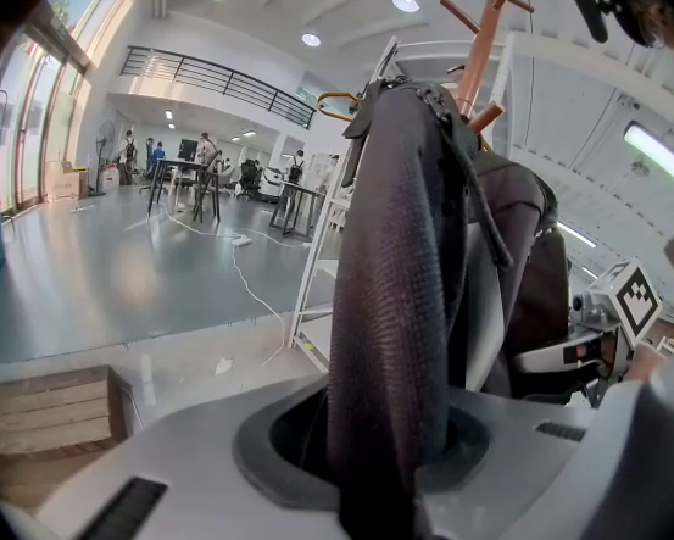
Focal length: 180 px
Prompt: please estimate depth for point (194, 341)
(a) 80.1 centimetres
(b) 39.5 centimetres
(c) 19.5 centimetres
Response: (a) 80.1 centimetres

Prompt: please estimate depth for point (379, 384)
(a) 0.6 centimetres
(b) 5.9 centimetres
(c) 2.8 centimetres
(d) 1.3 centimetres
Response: (b) 5.9 centimetres

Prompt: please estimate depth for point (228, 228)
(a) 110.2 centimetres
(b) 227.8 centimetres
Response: (b) 227.8 centimetres

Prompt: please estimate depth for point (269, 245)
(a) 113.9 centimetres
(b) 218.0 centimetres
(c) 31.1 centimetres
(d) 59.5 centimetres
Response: (b) 218.0 centimetres

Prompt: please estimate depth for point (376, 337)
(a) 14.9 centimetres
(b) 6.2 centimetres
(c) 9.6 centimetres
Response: (b) 6.2 centimetres

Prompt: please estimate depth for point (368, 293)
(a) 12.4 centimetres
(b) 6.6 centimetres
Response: (b) 6.6 centimetres

